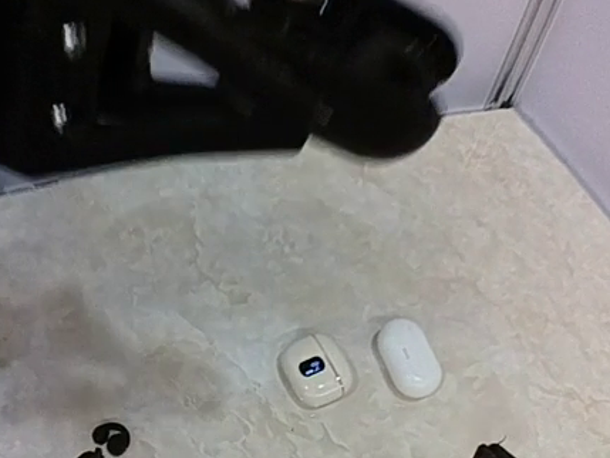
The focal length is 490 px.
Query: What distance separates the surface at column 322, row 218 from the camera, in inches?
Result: It's 18.3in away.
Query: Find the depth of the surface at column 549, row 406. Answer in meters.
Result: It's roughly 0.365m from the lens.
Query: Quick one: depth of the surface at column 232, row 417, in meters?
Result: Close to 0.329m.
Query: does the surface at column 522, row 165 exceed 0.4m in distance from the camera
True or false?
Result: True.
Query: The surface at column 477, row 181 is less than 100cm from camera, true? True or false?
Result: True.
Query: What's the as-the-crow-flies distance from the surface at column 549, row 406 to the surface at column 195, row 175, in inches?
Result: About 15.7in.
